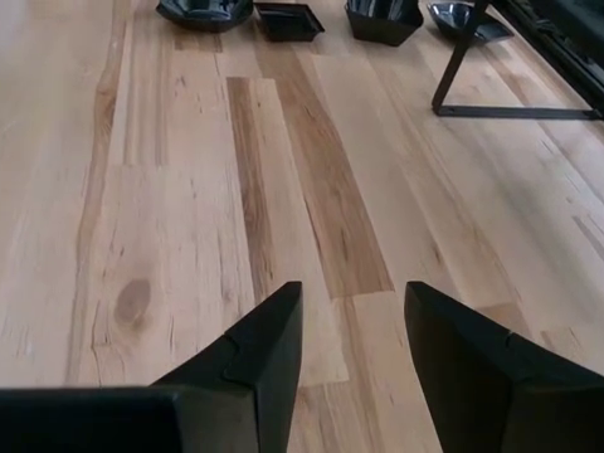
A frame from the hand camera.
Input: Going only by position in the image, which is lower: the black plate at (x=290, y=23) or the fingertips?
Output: the fingertips
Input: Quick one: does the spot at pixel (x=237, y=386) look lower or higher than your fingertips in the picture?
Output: lower
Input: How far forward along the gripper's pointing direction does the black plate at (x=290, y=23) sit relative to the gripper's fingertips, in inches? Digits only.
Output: 15.1
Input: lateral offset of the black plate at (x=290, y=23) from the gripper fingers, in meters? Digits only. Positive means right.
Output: -0.048
